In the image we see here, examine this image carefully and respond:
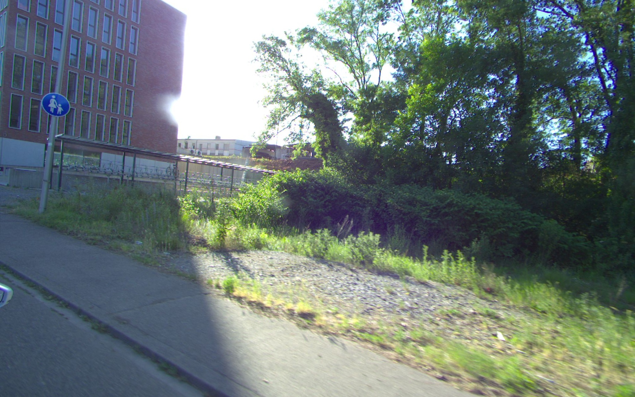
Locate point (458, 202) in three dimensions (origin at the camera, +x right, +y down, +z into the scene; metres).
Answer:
(6.64, -0.22, 15.58)

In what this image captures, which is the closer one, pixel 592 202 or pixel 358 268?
pixel 358 268

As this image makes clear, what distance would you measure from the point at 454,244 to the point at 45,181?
77.4 ft

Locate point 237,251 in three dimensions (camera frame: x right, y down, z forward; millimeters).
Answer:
(-2200, 1147, 8803)

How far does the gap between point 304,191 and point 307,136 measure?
9.39 metres

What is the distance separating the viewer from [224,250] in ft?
28.2

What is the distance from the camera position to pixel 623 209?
15.0 metres

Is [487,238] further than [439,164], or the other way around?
[439,164]

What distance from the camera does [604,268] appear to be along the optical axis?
1418 centimetres

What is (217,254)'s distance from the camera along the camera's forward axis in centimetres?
812

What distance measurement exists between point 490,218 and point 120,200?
15.1 m

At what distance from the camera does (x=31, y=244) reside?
6.28m

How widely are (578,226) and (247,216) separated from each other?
20.4m

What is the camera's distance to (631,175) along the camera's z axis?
14120 mm

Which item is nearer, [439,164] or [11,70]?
[439,164]

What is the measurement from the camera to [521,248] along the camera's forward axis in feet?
52.0

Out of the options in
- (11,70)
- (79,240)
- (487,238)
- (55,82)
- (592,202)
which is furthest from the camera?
(55,82)

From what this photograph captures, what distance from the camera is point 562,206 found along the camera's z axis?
19.4 meters

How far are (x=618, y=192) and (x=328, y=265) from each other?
15.2 metres

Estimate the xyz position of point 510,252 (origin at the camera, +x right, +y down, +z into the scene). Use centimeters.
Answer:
(877, 199, 1498)

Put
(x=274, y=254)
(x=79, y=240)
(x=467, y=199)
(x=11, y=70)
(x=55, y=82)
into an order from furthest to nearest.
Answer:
(x=55, y=82) > (x=11, y=70) > (x=467, y=199) > (x=274, y=254) > (x=79, y=240)

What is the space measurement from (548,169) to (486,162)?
4449 millimetres

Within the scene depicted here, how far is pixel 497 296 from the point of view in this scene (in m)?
7.06
